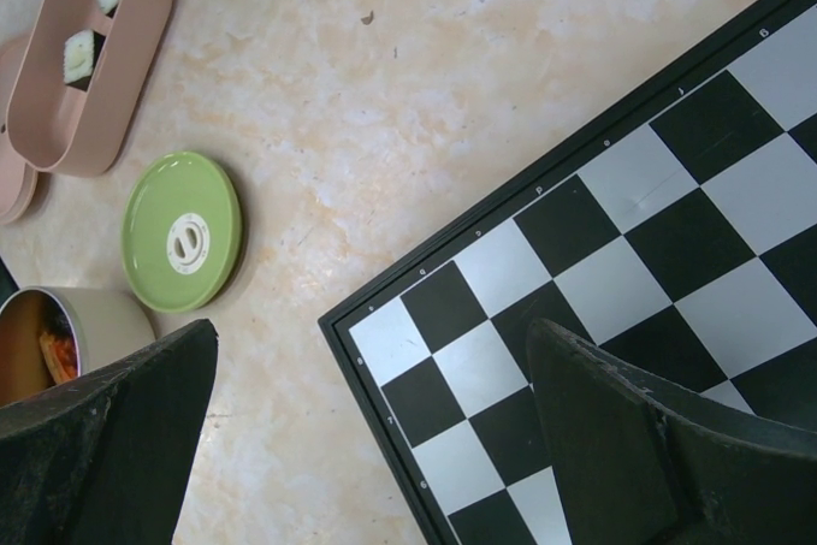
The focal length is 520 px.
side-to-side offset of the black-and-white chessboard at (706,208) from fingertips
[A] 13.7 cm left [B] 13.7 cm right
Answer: B
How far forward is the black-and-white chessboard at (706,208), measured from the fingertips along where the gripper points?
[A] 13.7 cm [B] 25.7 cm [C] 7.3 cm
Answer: C
